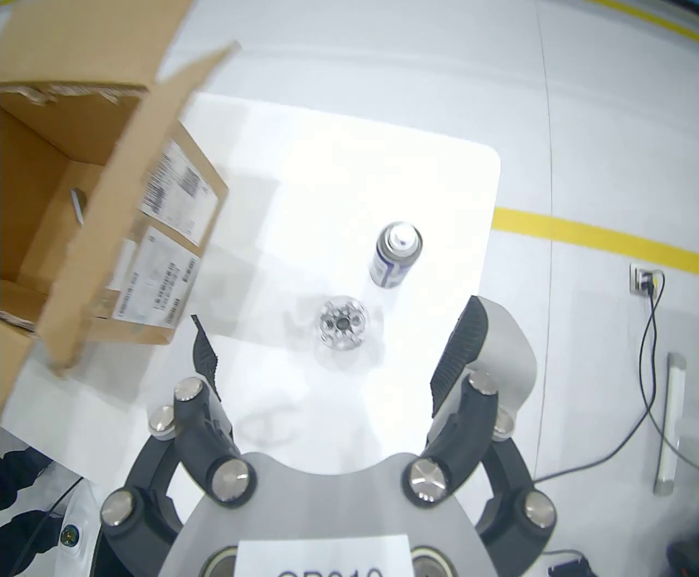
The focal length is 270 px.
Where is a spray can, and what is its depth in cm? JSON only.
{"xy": [399, 243], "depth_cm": 24.4}
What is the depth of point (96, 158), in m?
0.376
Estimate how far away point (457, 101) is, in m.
1.083
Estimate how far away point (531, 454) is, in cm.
76.4
